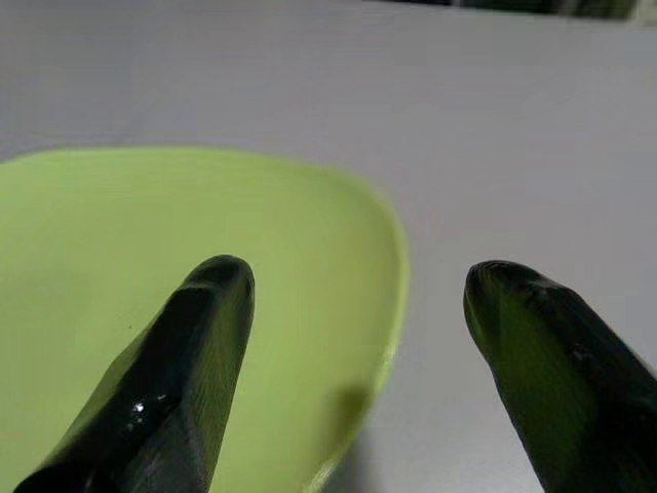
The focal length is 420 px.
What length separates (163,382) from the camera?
0.191ft

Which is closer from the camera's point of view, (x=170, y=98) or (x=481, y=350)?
(x=481, y=350)

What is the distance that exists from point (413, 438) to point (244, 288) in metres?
0.075

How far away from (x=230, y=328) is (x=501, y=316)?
0.055 meters

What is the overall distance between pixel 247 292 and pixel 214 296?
0.77 inches

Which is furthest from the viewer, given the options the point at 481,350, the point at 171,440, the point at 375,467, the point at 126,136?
the point at 126,136

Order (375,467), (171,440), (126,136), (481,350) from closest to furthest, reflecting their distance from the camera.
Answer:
(171,440) < (481,350) < (375,467) < (126,136)

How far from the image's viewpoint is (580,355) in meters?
0.063

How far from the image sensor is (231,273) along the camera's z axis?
88mm

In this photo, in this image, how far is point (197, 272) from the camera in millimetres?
85

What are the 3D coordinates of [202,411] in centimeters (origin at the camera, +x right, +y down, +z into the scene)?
(-2.1, 2.7, 6.5)

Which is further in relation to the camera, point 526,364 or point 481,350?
point 481,350

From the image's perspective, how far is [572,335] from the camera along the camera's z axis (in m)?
0.067

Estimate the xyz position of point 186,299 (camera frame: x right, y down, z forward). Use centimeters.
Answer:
(-2.6, 1.0, 7.4)

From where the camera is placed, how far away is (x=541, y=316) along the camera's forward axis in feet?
0.236

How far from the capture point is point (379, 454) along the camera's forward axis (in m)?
0.123

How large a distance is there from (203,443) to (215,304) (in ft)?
0.074

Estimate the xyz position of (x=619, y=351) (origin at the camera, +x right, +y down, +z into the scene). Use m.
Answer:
(0.044, 0.017, 0.063)

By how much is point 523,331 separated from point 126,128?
29.2cm

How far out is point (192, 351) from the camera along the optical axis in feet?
0.208

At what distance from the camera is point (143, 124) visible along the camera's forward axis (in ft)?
0.964
